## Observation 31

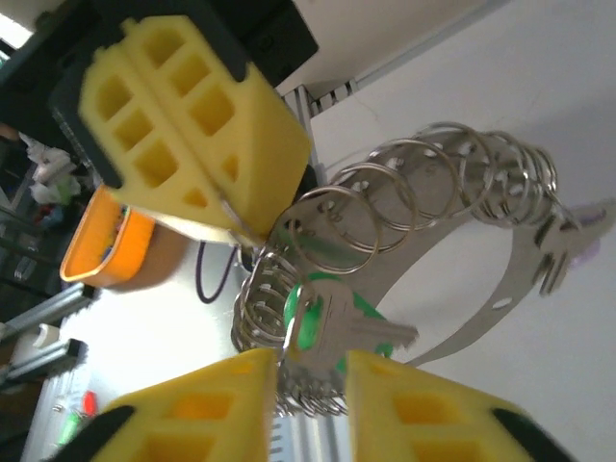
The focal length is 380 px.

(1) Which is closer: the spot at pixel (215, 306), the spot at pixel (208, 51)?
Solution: spot at pixel (208, 51)
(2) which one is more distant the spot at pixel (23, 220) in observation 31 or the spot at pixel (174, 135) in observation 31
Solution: spot at pixel (23, 220) in observation 31
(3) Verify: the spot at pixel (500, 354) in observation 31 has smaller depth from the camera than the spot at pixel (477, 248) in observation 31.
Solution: Yes.
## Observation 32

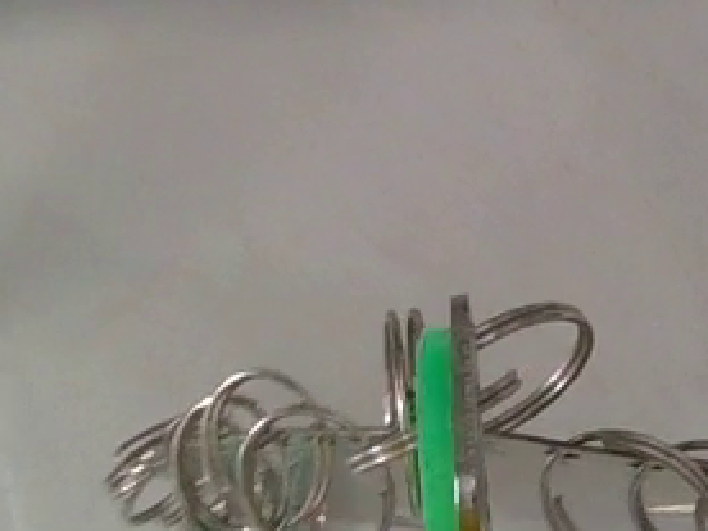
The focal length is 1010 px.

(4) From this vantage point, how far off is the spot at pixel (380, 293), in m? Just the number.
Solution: 0.288
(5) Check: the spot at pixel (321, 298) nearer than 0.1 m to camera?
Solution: No.
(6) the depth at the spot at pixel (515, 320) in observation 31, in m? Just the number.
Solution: 0.325
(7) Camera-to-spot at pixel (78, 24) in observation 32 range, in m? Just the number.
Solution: 0.314
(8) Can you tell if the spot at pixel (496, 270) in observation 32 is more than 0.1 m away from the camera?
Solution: Yes.
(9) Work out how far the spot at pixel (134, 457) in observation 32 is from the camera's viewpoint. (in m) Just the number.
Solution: 0.286
